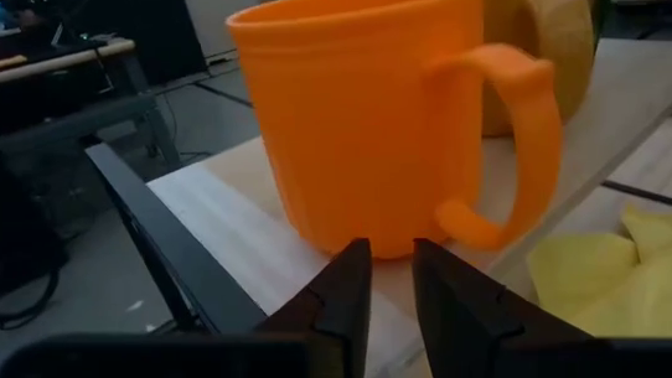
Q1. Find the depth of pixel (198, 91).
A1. 4.116 m from the camera.

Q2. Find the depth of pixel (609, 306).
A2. 0.237 m from the camera.

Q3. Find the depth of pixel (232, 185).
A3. 0.230 m from the camera.

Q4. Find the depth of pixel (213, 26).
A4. 4.208 m from the camera.

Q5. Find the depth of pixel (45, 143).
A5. 2.295 m from the camera.

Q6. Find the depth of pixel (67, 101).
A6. 2.514 m from the camera.

